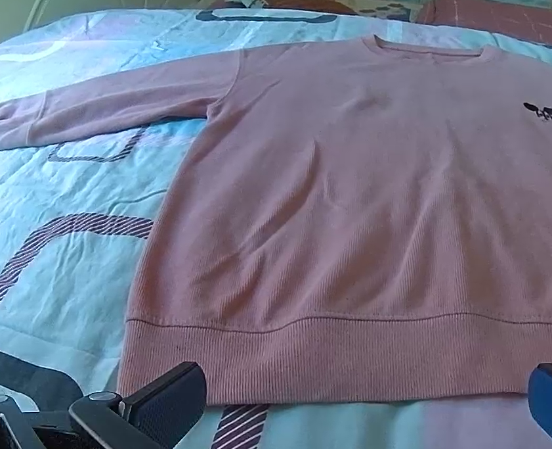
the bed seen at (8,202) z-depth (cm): 45.0
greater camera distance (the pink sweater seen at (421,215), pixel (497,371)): pink sweater seen at (421,215)
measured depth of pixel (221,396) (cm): 27.4
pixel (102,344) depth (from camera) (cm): 31.5
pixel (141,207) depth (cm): 42.4
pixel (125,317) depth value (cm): 33.1
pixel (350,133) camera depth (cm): 49.4
